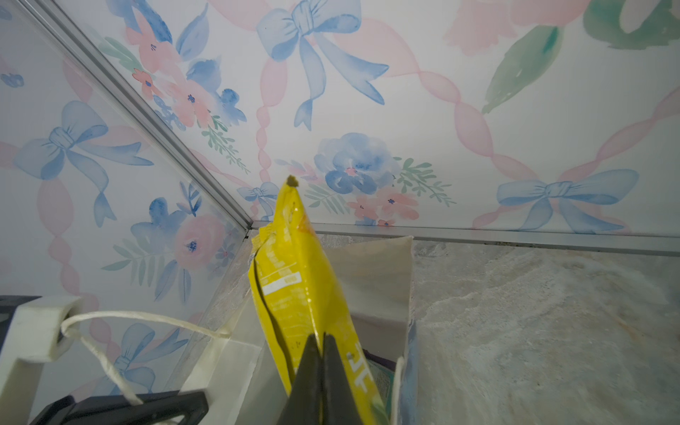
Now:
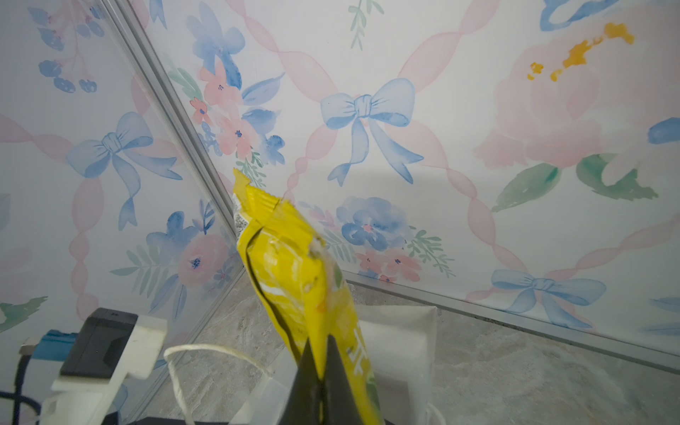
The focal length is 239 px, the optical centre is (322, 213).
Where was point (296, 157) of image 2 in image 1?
[255, 108]
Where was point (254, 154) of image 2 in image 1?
[214, 118]
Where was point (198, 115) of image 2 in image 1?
[147, 89]
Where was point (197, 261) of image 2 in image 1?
[193, 244]
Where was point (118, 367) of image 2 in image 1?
[3, 352]
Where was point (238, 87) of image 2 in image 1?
[169, 41]
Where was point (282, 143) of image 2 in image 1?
[236, 97]
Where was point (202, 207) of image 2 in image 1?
[184, 189]
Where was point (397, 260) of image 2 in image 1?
[391, 200]
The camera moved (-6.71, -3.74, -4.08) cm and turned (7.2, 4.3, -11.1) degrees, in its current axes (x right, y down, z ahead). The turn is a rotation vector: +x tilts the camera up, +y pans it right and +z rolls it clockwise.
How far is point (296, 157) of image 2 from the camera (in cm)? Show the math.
Same point in image 1: (255, 108)
Lens distortion: small, but non-square pixels can throw off triangulation
Depth ≈ 46.9 cm
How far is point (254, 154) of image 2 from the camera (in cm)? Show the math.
Same point in image 1: (214, 118)
Lens distortion: small
Without the rotation = (214, 118) rotated by (-7.2, -4.3, 11.1) degrees = (215, 128)
Disparity in x = 215 - 254 = -39 px
Pixels from centre = 215 - 322 = -107 px
Depth = (focal length · move right - pixels from centre · move ahead) / disparity = (239 · (-6.71) - (-107) · (-4.08)) / (-39) = (-1603.69 - 436.56) / (-39) = -2040.25 / (-39) = 52.3 cm
